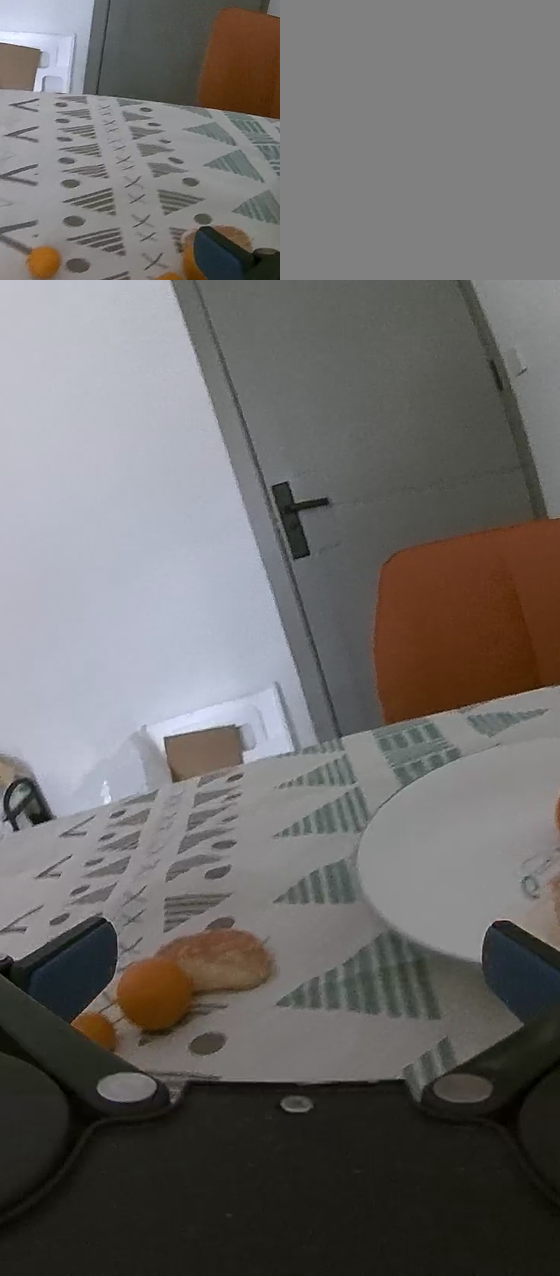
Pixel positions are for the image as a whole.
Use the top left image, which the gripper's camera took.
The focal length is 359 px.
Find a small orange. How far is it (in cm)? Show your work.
Location: (43, 261)
Edges: (26, 263), (61, 263)
Size in the image = 61 - 26 = 35 px
Actual size ~ 2.6 cm
Depth = focal length * actual size / size in the image = 359 * 2.6 / 35 = 26.7 cm
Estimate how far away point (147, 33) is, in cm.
168.1
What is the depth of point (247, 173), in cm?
40.6
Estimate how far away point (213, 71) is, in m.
0.726
